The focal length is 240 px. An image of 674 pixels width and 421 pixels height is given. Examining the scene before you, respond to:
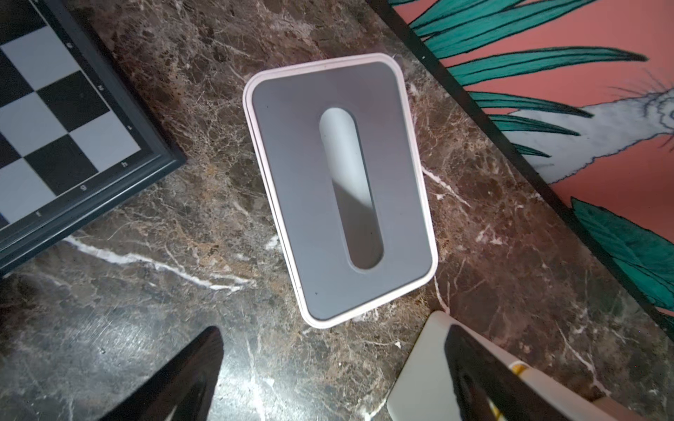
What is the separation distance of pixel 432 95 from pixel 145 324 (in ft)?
1.146

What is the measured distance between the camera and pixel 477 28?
0.794 feet

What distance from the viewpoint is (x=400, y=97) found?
0.618 ft

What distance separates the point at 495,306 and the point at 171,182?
390 mm

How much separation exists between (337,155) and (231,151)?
97 millimetres

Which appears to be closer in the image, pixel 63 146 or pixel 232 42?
pixel 63 146

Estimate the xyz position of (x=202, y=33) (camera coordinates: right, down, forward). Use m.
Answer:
(-0.109, -0.137, 0.201)

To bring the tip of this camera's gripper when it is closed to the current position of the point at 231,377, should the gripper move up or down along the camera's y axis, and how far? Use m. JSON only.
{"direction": "down", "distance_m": 0.101}

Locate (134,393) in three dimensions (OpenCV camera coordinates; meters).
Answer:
(-0.053, 0.048, 0.064)

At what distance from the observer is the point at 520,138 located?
0.318 metres

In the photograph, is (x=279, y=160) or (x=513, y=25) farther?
(x=513, y=25)

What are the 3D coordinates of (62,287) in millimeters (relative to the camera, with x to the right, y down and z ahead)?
(-209, 61, 183)

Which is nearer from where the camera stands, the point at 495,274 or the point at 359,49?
the point at 359,49

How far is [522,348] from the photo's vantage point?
32.1 centimetres

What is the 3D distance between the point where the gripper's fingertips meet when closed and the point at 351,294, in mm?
92

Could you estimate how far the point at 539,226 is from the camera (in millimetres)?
320

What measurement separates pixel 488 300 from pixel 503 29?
0.286m

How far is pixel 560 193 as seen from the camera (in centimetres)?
35.5

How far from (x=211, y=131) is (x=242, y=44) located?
7.8 centimetres

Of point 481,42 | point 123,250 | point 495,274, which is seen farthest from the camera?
point 495,274

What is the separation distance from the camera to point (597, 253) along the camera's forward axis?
37.1cm

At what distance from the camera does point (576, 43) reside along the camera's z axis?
0.210m

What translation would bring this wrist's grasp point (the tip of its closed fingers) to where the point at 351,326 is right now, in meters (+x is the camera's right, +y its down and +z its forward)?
(0.022, 0.071, 0.156)

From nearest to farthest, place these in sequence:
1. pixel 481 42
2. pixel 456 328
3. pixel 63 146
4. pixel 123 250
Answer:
pixel 456 328, pixel 63 146, pixel 123 250, pixel 481 42

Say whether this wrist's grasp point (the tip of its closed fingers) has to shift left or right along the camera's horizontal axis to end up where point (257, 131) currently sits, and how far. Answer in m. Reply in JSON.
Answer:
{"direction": "left", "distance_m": 0.051}

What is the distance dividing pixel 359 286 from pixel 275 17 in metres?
0.235

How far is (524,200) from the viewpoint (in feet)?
1.018
